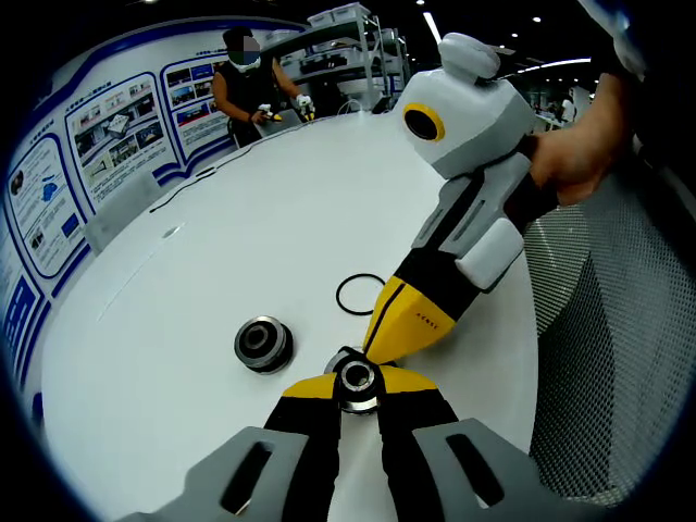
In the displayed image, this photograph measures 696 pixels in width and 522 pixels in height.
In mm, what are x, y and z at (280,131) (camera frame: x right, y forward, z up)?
(-489, 1275, 896)

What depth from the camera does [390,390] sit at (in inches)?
3.40

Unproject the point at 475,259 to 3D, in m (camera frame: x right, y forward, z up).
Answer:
(0.051, 0.087, 0.003)

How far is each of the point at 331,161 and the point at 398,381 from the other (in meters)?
0.49

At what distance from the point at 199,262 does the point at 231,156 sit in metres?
0.91

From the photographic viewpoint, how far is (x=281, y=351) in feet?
0.47

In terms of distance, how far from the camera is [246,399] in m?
0.13

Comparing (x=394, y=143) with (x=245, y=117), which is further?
(x=245, y=117)

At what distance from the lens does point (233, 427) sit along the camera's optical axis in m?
0.11

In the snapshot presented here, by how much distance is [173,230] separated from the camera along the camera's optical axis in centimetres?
38.1

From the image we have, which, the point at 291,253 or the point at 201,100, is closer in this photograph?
the point at 291,253

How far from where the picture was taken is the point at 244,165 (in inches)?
25.49

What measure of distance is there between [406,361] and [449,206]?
0.10 meters

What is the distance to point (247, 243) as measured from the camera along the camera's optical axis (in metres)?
0.28

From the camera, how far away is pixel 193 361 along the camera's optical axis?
15.6 centimetres

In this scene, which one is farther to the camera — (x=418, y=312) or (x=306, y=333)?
(x=306, y=333)

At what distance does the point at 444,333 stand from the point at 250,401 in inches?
5.33

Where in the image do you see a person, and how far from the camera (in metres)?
(252, 86), 0.997 metres
